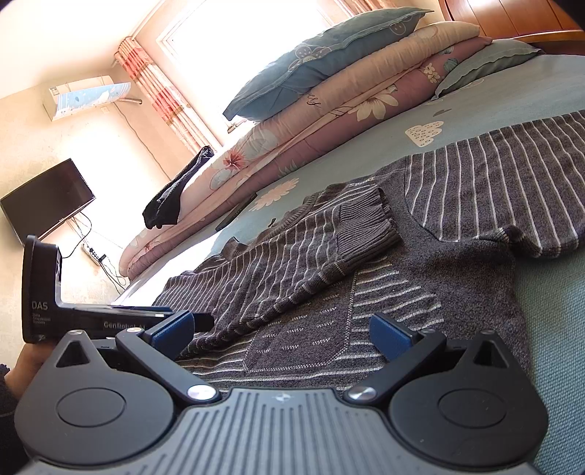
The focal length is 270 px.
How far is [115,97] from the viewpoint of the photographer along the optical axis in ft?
6.625

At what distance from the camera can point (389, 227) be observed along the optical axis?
0.657 ft

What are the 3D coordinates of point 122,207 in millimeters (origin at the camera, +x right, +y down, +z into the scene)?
(-1363, -368, 2010)

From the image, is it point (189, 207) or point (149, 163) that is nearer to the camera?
point (189, 207)

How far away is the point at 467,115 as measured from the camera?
316mm

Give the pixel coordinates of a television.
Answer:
[47, 197]

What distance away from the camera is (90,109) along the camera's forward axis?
6.327 feet

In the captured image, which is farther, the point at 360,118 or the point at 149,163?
the point at 149,163

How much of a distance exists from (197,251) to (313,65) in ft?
2.028

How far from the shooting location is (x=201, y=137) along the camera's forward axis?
7.862ft

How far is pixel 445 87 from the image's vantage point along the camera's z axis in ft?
1.750

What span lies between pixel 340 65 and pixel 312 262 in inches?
26.96

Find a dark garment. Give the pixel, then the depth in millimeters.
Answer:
[176,193], 990 millimeters

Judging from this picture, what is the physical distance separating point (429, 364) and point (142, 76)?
125.15 inches

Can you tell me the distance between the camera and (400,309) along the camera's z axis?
145mm

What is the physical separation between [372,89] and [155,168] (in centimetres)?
239.8

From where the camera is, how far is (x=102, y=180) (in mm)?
1906

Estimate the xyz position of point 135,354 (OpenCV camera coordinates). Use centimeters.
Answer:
(-4.4, 3.1, 6.8)

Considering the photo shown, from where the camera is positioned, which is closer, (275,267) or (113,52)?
(275,267)
